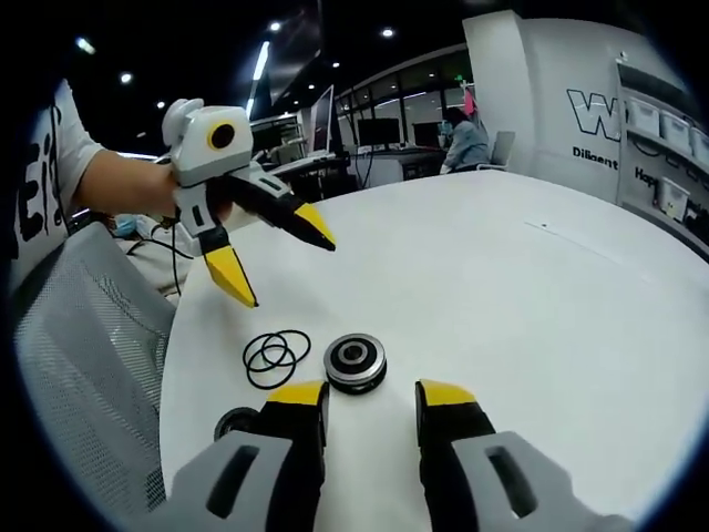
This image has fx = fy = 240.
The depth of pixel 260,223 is 20.8in.
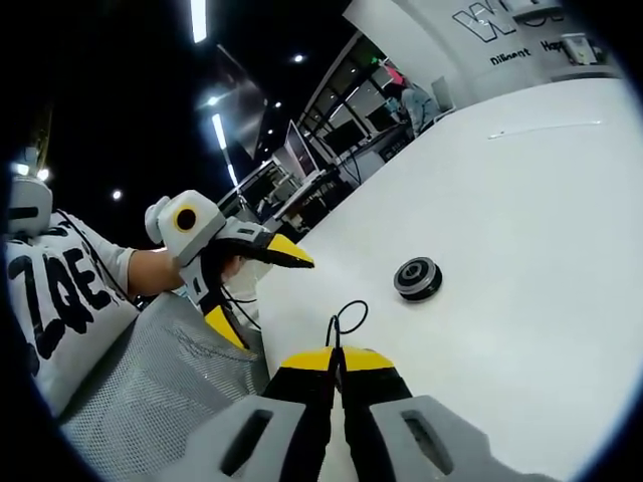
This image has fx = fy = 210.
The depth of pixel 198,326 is 10.2in.
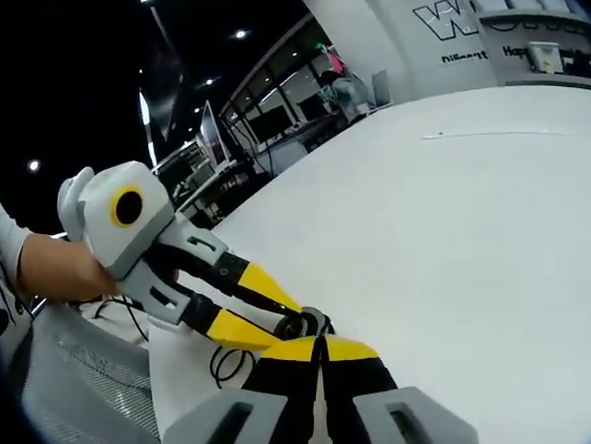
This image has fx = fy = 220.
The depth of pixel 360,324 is 5.2in.
